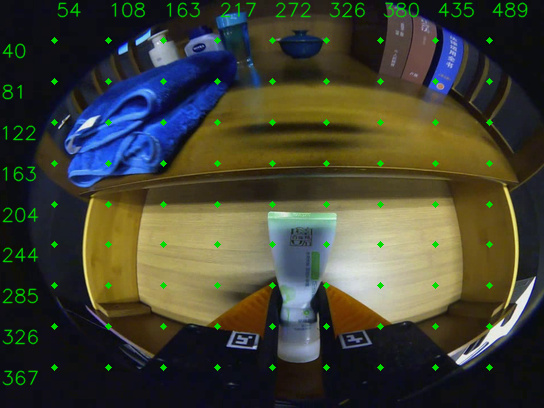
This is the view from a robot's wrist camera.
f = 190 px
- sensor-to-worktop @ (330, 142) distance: 4.0 inches
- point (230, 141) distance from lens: 4.5 inches
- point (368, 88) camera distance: 5.1 inches
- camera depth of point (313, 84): 5.5 inches
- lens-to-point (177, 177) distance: 4.3 inches
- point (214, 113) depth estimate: 5.3 inches
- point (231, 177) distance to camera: 4.1 inches
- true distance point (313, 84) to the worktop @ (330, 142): 3.7 inches
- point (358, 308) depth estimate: 3.2 inches
